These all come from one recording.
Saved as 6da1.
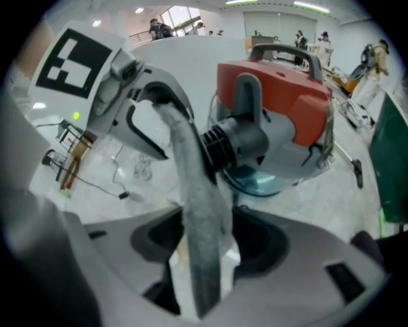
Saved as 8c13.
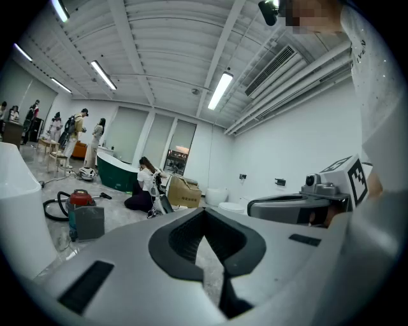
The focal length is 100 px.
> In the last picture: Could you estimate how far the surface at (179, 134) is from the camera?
around 3453 millimetres
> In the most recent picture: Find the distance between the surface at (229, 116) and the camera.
around 2995 millimetres
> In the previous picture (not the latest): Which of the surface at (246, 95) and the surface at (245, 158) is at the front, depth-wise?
the surface at (246, 95)
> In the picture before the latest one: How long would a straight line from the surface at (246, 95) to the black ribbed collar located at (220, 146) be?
around 56 millimetres
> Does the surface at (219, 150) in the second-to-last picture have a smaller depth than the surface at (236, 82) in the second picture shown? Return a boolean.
true
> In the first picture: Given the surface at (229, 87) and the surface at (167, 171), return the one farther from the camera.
the surface at (167, 171)
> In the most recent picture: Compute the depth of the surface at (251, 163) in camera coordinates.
around 2364 millimetres
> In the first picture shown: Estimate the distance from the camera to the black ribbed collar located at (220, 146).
around 98 millimetres
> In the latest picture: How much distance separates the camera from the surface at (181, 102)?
around 2838 millimetres
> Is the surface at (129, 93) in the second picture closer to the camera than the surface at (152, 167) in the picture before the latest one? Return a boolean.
false
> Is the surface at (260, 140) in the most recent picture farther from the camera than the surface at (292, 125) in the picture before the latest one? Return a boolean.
true
